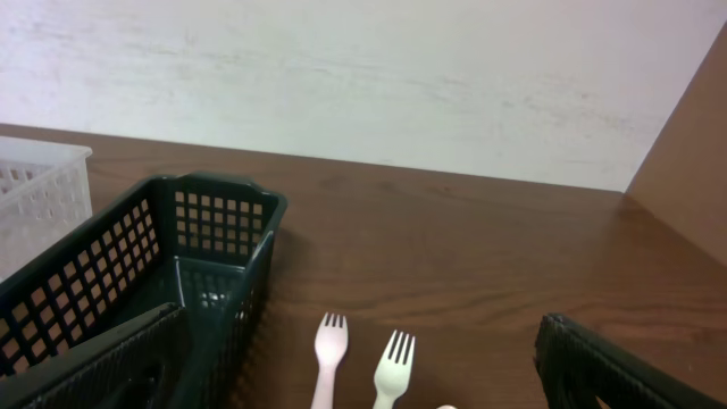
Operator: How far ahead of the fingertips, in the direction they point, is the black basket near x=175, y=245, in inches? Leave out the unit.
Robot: 8.9
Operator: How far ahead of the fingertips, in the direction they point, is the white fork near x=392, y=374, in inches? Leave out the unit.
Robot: 5.1
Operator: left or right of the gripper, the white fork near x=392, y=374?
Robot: right
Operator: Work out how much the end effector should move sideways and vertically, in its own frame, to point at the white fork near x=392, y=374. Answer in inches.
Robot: right by 0.9, down by 6.4
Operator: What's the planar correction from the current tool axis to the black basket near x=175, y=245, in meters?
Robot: left by 0.176, down by 0.110
